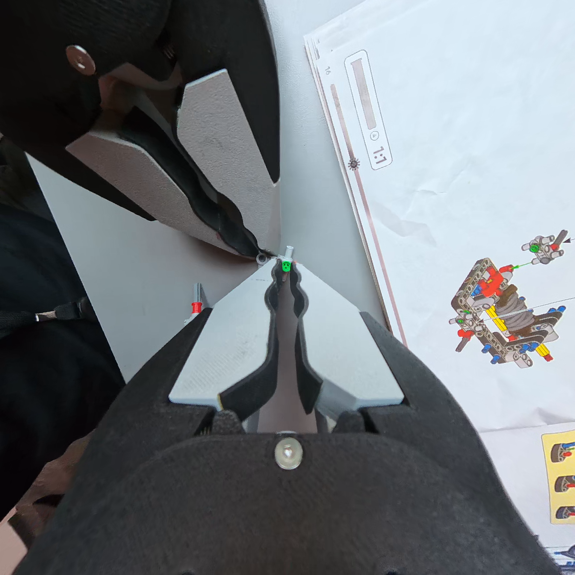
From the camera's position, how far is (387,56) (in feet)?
0.39

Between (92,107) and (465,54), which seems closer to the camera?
(92,107)

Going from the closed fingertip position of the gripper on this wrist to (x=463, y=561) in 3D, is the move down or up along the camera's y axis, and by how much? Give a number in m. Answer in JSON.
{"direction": "down", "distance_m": 0.057}

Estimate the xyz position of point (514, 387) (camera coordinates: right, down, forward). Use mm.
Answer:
(146, 64, 155)

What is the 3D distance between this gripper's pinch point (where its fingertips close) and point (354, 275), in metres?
0.05

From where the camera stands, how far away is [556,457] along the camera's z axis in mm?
174

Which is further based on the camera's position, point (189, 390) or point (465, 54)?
point (465, 54)

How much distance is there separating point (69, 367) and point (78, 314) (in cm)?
5.6

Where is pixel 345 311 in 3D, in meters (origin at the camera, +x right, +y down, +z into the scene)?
(0.023, 0.009, 0.096)

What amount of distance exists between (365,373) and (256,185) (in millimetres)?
83

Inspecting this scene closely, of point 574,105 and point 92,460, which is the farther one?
point 574,105

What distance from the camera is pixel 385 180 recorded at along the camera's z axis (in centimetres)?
13.6

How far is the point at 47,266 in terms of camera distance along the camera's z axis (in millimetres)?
259

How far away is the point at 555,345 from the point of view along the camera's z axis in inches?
5.71

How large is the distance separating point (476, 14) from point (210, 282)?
20.0cm

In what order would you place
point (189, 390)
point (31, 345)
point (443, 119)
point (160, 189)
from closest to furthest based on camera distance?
point (189, 390)
point (160, 189)
point (443, 119)
point (31, 345)

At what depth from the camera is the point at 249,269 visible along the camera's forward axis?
0.17m

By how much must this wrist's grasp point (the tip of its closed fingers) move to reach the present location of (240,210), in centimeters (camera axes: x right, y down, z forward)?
(-2.1, -2.2, -4.1)

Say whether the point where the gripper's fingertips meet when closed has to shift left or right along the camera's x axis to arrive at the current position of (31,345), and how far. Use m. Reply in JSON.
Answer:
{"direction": "left", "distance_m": 0.241}

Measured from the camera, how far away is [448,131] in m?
0.12

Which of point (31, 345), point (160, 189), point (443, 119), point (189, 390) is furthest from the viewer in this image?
point (31, 345)

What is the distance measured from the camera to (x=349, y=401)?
2.53 inches

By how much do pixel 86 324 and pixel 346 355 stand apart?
30.5 centimetres

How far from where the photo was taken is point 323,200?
5.86 inches

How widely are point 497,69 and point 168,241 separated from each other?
0.21 meters

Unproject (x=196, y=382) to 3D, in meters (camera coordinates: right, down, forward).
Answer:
(-0.026, 0.027, 0.068)
